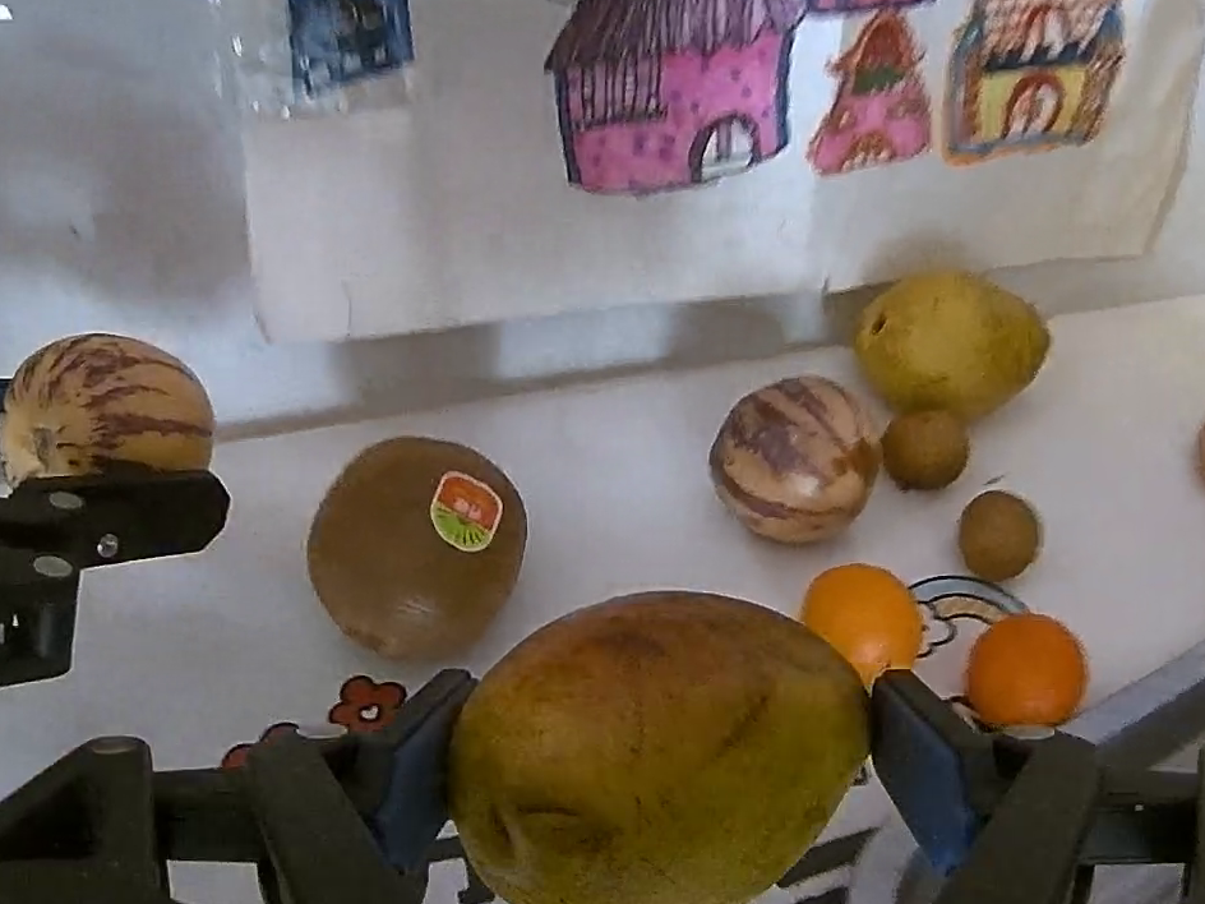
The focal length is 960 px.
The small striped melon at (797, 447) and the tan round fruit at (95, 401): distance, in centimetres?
around 18.2 centimetres

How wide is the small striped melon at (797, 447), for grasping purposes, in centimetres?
around 4.7 centimetres

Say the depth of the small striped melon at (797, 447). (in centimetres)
around 26.6 centimetres

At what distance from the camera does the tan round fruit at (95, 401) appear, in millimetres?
around 177 millimetres

